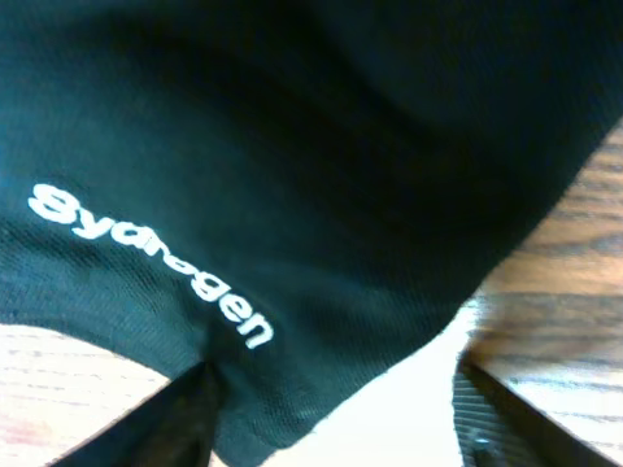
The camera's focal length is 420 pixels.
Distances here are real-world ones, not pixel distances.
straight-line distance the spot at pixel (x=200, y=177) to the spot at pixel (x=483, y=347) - 6.9 centimeters.
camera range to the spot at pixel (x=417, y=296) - 7.4 centimeters.
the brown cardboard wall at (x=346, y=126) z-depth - Not in the image.
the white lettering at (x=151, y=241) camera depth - 8.0 centimeters.
